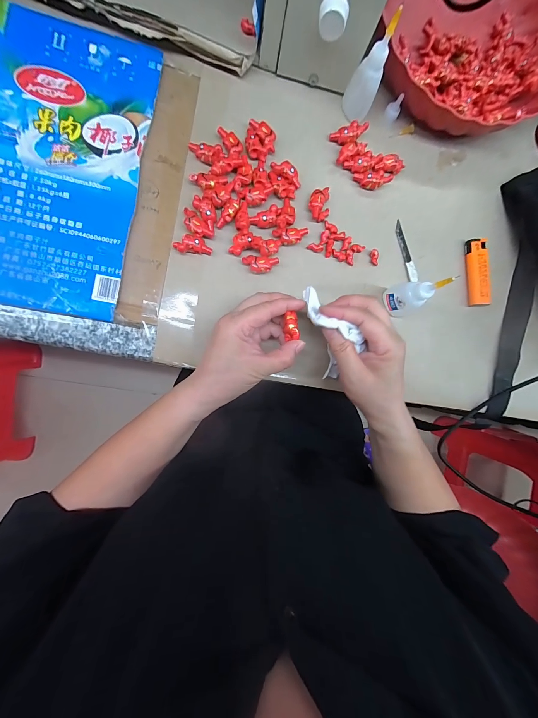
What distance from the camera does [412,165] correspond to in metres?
0.33

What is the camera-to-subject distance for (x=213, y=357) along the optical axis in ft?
0.80

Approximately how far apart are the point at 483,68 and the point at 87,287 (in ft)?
1.74

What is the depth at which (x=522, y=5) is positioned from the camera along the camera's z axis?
1.128 feet

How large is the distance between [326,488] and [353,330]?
14.4cm

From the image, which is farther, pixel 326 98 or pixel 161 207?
pixel 326 98

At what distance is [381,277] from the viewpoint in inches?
12.68

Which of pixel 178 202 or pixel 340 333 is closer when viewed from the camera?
pixel 340 333

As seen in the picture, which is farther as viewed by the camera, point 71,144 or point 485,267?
point 485,267

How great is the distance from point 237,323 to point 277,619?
0.20 meters

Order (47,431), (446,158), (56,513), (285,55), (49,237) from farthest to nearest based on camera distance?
(47,431), (446,158), (285,55), (49,237), (56,513)

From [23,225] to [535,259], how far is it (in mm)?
577

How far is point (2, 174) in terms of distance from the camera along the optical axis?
0.26m

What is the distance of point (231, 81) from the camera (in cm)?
30.1

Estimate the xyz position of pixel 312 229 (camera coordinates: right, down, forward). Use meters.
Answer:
(0.050, -0.149, 0.312)

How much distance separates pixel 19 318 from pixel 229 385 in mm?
226

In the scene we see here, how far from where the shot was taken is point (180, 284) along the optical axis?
0.29 meters

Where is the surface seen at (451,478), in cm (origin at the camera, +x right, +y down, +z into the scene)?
(68.8, 44.9, 102.1)

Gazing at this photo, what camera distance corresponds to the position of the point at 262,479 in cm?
23.1

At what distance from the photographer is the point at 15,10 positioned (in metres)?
0.27

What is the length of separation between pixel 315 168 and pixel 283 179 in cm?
5.0

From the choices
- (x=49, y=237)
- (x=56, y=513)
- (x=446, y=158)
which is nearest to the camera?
(x=56, y=513)

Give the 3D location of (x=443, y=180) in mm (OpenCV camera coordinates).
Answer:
(221, -226, 343)
